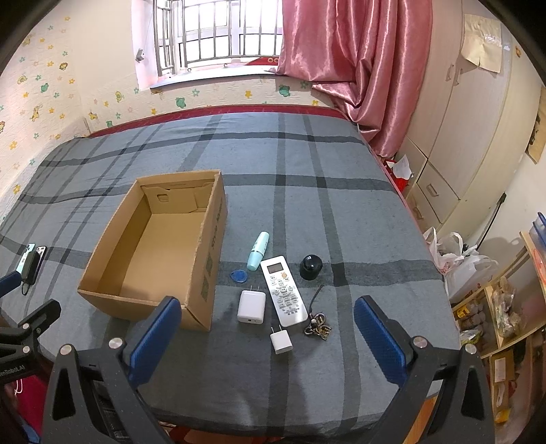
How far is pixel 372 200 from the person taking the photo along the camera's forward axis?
1.705ft

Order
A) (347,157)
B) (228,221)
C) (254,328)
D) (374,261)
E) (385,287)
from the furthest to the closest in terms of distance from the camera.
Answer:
(347,157)
(228,221)
(374,261)
(385,287)
(254,328)

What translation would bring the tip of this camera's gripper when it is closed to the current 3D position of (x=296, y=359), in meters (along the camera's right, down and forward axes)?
(0.041, 0.155, 0.158)

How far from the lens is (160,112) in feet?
3.828

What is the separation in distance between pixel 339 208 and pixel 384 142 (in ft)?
3.454

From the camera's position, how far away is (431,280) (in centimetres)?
35.1

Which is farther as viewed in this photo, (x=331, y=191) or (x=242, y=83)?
(x=242, y=83)

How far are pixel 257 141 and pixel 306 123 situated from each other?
280mm

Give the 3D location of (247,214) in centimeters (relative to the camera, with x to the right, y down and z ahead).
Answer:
(-5.1, -5.3, 49.1)

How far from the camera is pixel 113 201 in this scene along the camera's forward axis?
21.28 inches

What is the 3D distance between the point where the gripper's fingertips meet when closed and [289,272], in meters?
0.253

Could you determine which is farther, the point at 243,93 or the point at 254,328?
the point at 243,93

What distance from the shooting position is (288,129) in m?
0.792

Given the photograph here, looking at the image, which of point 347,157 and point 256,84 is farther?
point 256,84

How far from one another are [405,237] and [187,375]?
0.534m

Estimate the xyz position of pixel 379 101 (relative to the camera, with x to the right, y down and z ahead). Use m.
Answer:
(0.643, -0.789, 0.914)

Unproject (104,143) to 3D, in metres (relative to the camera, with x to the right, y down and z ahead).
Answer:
(-0.931, -0.526, 0.822)

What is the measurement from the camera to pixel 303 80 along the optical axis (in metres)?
0.977

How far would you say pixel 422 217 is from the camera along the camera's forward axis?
1053 millimetres

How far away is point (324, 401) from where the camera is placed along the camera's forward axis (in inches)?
9.42

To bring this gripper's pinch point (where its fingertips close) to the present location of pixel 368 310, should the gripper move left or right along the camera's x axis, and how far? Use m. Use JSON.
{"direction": "right", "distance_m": 0.049}

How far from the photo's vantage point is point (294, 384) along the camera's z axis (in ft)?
0.853

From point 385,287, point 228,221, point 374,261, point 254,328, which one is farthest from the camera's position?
point 228,221

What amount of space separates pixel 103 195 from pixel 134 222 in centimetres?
34.3

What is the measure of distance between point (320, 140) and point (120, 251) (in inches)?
30.06

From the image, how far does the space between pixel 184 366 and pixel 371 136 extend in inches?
57.81

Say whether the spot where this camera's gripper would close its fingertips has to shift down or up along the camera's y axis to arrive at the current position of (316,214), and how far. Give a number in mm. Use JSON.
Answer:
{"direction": "up", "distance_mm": 91}
